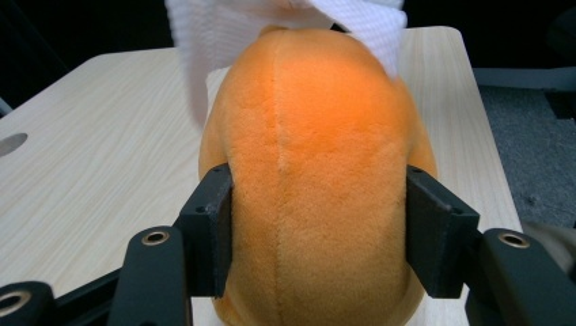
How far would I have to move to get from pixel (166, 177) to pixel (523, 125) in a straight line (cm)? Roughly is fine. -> Approx. 130 cm.
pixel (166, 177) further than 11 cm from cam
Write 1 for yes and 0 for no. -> 1
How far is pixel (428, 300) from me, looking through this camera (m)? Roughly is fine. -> Approx. 0.15 m.
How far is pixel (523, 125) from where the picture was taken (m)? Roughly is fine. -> Approx. 1.09 m.
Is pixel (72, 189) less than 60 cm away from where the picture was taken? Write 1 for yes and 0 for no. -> 1
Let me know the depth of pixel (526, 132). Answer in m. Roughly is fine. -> Approx. 1.07 m.
